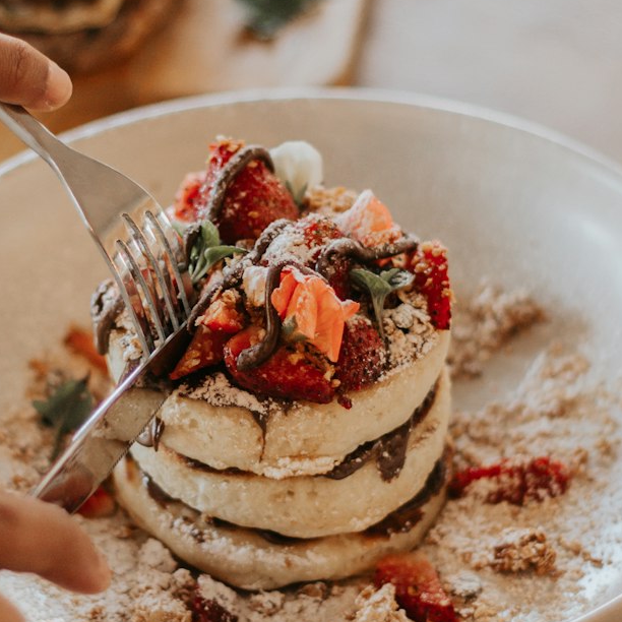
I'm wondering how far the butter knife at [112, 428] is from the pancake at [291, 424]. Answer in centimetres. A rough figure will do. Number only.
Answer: 5
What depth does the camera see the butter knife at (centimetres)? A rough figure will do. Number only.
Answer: 53
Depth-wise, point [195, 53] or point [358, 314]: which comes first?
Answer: point [358, 314]
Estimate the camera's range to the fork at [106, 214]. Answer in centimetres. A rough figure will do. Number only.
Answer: 57
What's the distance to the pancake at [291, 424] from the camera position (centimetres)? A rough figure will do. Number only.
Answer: 54
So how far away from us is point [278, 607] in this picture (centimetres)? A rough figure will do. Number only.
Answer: 54
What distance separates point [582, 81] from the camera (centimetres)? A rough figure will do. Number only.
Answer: 76
